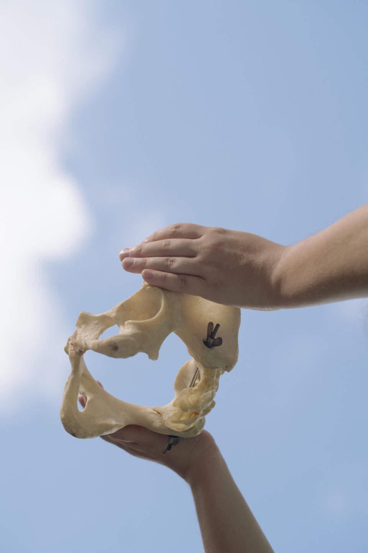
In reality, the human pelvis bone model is 22.0 cm wide.
